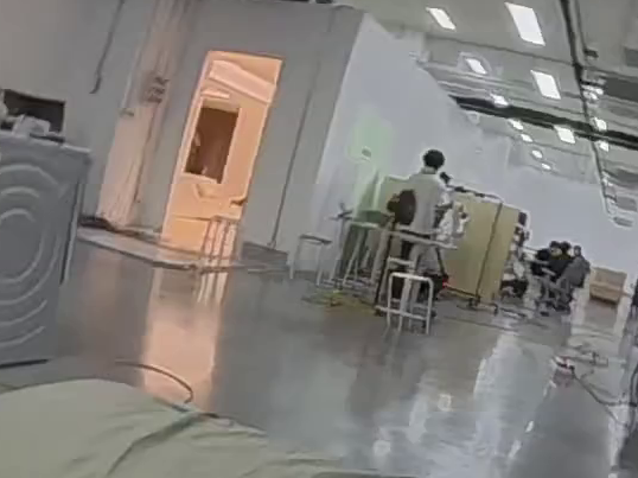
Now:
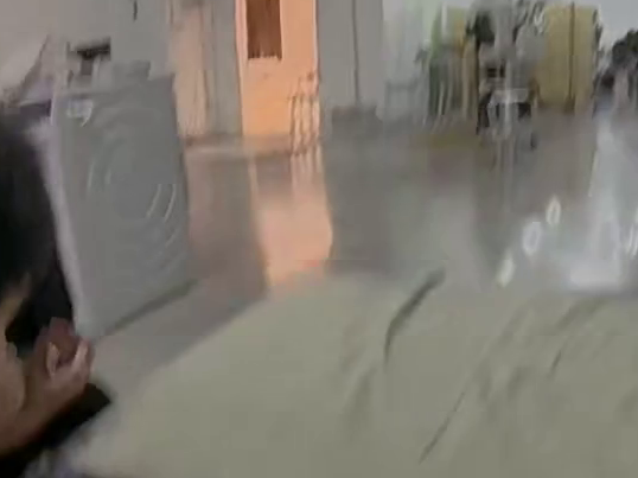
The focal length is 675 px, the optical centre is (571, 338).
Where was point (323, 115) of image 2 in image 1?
[236, 244]
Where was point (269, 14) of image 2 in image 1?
[222, 134]
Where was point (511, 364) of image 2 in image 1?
out of view
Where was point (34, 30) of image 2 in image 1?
out of view
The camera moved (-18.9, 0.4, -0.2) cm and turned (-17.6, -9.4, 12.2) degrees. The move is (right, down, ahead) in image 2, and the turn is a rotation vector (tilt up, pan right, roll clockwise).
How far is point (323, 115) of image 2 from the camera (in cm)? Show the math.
Match in image 1: (236, 244)
Lens distortion: too large to triangulate
Depth by eye ≈ 649.2 cm
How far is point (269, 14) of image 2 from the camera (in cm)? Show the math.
Match in image 1: (222, 134)
Lens distortion: too large to triangulate
Depth by eye ≈ 639.4 cm
